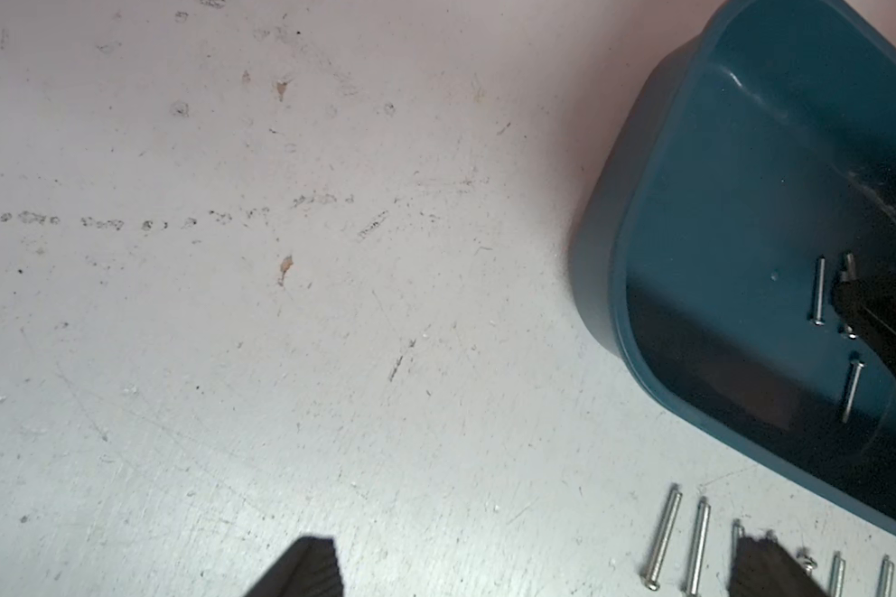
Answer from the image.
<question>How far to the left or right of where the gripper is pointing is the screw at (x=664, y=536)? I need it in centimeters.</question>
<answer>right: 6.4cm</answer>
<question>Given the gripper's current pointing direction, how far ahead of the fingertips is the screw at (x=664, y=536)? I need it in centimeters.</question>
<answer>13.3cm</answer>
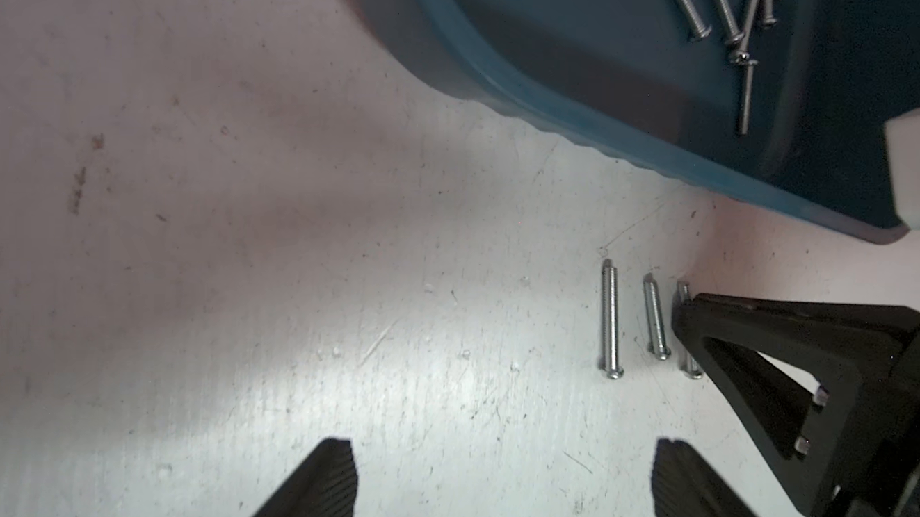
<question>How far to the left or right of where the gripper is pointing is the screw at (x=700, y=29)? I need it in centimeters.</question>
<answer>right: 8.4cm</answer>
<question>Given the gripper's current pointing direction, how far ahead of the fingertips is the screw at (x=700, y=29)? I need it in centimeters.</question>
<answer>14.2cm</answer>
